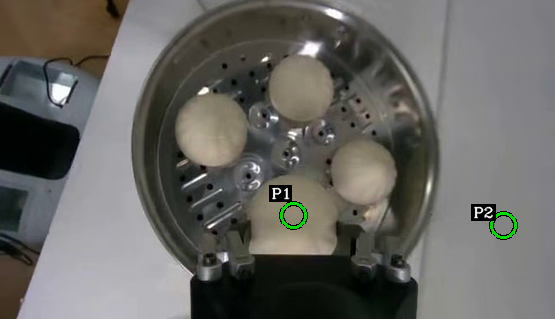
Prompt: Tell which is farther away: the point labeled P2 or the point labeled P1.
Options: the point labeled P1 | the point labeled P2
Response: the point labeled P2

